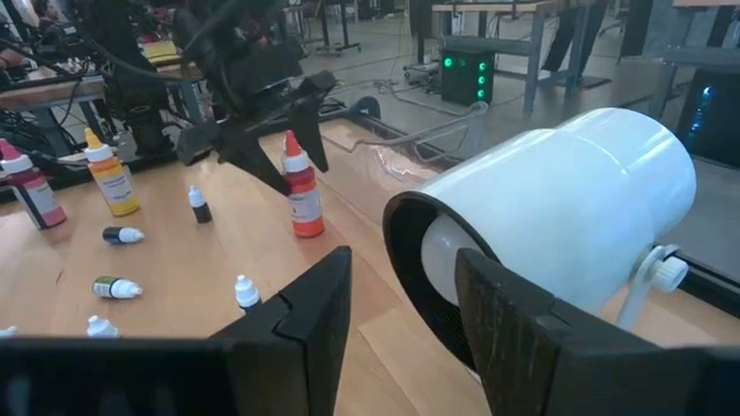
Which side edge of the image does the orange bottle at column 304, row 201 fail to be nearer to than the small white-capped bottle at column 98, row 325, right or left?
left

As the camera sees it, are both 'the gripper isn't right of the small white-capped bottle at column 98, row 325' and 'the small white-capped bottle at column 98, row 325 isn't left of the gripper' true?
no

